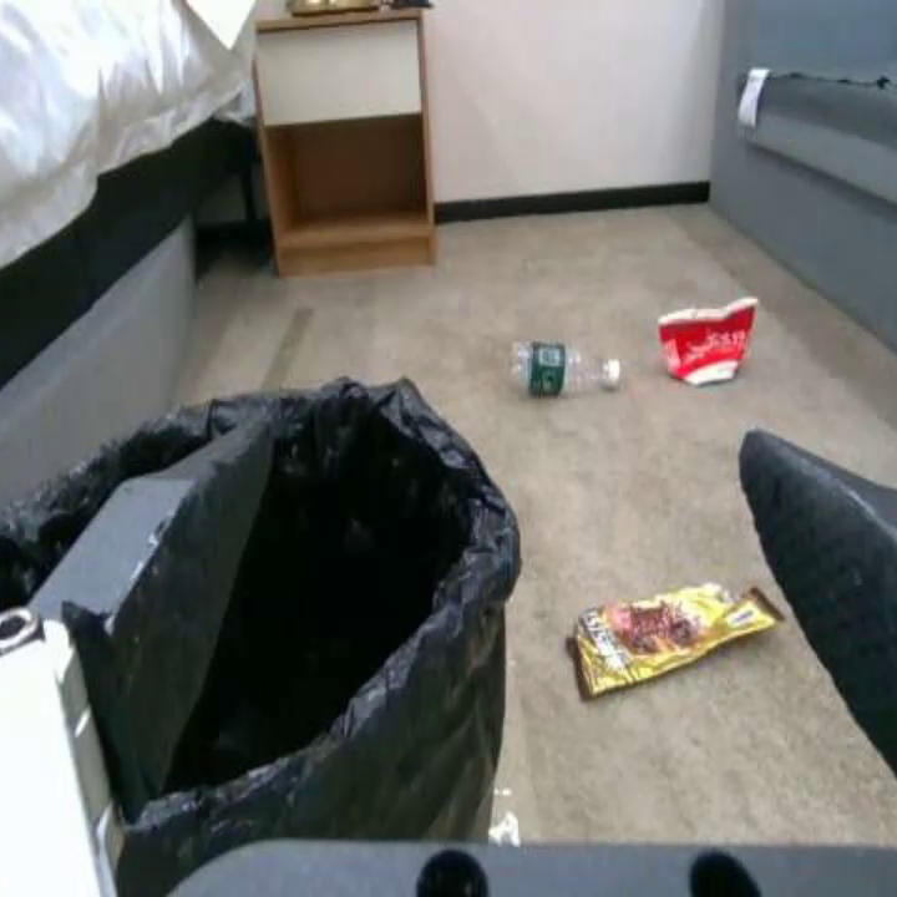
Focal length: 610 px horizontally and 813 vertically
- Please estimate the real-world length of the red-white carton at (708,340), taking its longest visible dimension. [m]
- 0.154 meters, roughly.
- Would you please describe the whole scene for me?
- This looks like a bedroom with a beige floor, where a few pieces of litter, including a clear plastic bottle and some colourful packaging, are lying about. A bin lined with a black bag stands in the foreground on the left, partly behind a gripper finger. In the background there are a bed with white bedding, a wooden nightstand and a grey piece of furniture on the right.
- Is the red-white carton at (708,340) nearer the camera than the gold wrapper at (672,627), or is it the reverse?
- The gold wrapper.
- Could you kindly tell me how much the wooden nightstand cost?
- Sorry, I can't tell from the photo.
- need distance the gold wrapper at (672,627) to the trash bin at (360,647)
[m]
- About 0.337 meters.
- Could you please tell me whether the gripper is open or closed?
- The gripper appears to be open, with its dark fingers spread wide apart.
